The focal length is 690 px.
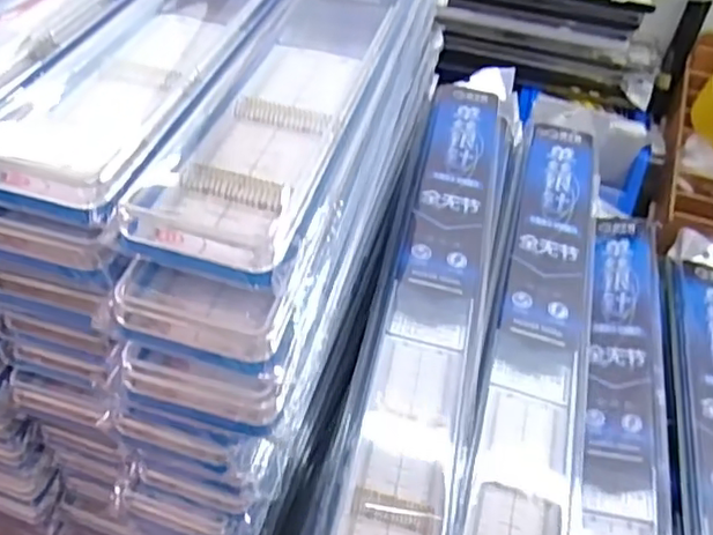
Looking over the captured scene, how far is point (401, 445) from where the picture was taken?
1.270 ft

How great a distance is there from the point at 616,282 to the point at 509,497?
0.920 feet

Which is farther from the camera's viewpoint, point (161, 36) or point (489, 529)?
point (489, 529)

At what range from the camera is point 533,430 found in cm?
43.0

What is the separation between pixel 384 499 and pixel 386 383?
0.232ft

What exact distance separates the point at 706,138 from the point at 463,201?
314 mm

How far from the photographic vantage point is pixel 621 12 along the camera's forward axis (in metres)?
0.681

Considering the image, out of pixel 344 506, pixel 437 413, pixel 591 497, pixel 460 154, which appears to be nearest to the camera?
pixel 344 506

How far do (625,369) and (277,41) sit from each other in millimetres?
378

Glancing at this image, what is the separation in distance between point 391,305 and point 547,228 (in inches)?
6.44

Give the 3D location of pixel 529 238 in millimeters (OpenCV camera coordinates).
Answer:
(128, -23, 523)

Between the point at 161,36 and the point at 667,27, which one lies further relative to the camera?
the point at 667,27

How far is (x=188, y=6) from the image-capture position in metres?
0.320

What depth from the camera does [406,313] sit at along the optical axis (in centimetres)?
43.8

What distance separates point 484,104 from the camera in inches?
24.02

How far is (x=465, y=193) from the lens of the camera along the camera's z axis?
1.706 ft

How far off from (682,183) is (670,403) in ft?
0.796

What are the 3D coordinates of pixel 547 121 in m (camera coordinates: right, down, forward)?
(0.175, -0.135, 0.639)

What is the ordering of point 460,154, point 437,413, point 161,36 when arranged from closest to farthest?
point 161,36 → point 437,413 → point 460,154

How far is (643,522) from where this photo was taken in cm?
47.7

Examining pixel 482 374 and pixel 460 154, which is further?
pixel 460 154

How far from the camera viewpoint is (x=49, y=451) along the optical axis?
0.369m

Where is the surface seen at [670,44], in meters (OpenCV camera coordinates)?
(0.325, -0.232, 0.721)
